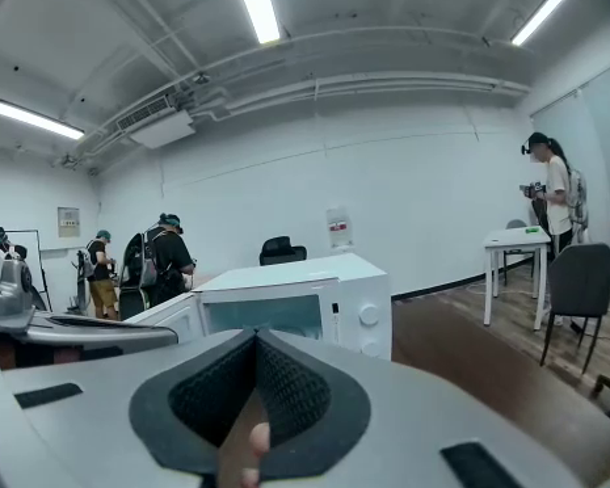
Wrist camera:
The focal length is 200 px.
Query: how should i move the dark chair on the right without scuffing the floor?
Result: lift it by the backrest and seat instead of dragging its legs.
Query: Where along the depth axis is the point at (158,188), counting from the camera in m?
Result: 2.54 m
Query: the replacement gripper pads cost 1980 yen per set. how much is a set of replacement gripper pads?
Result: a set costs 1980 yen.
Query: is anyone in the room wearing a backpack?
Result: yes, they are
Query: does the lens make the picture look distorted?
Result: yes, it's a wide-angle view that makes the straight lines of the room look curved.
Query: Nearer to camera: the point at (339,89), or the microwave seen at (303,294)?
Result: the microwave seen at (303,294)
